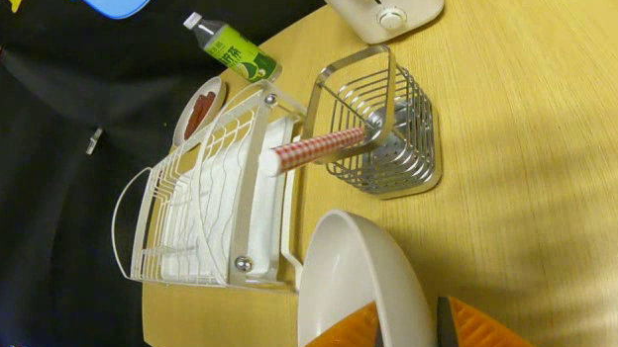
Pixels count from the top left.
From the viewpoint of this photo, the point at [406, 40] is 37.5 cm away.
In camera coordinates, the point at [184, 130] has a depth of 79.1 cm.
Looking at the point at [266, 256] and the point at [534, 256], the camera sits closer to the point at [534, 256].
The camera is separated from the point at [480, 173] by 23.3 cm.
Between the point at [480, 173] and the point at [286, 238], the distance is 21.1 cm.
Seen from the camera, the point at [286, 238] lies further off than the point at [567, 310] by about 19.9 cm.
